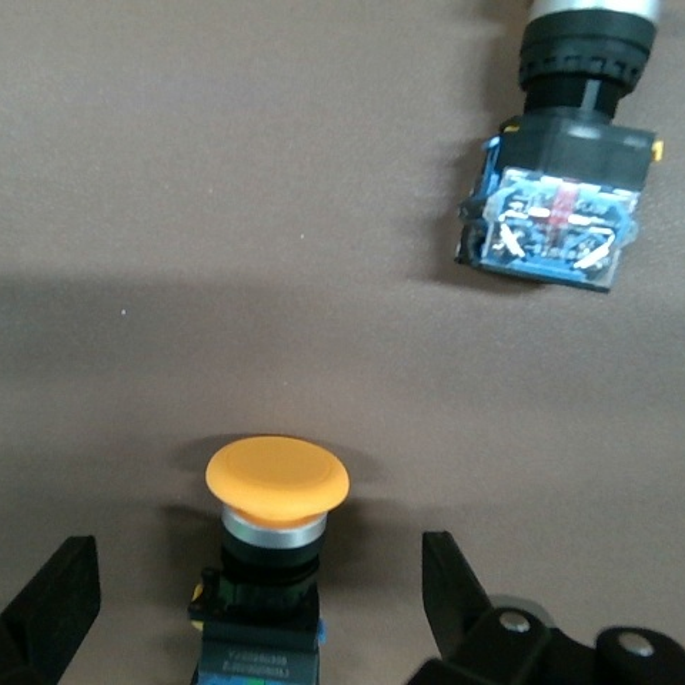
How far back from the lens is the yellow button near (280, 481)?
145 mm.
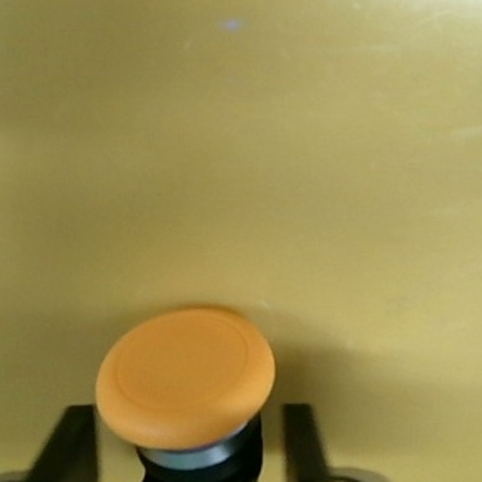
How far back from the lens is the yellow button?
134 mm.
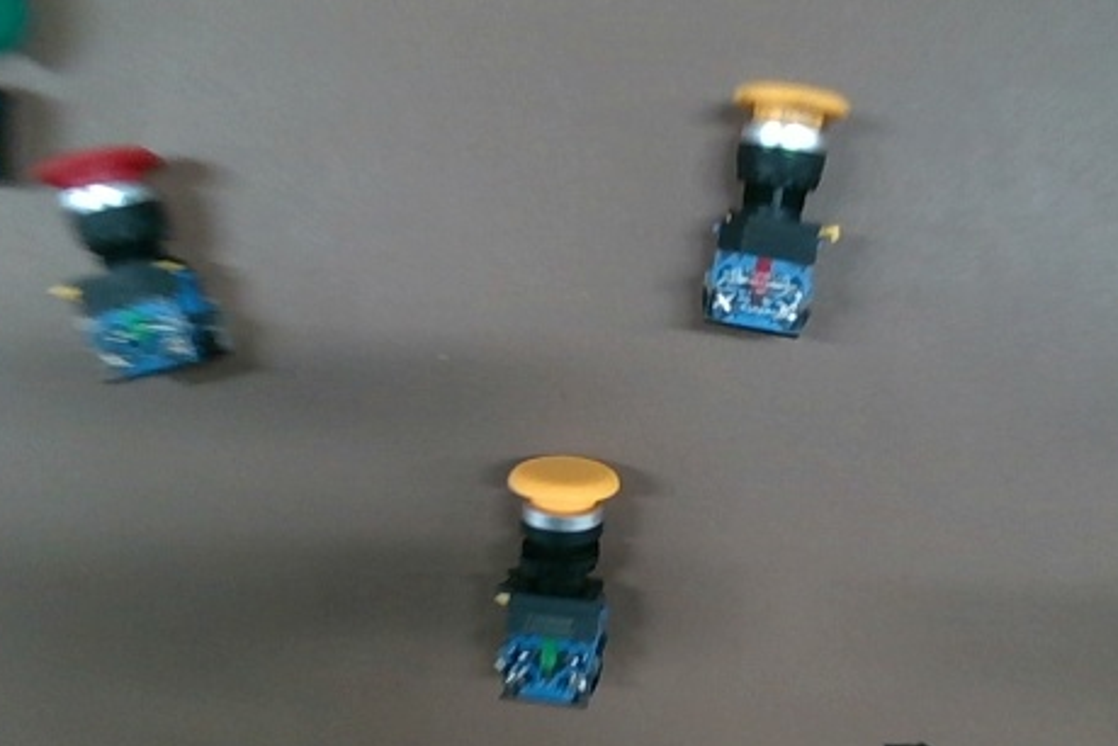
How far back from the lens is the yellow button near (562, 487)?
322 mm.
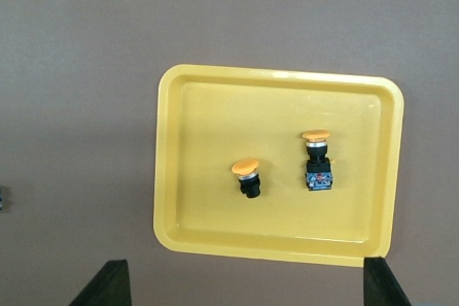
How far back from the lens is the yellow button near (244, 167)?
546 mm.
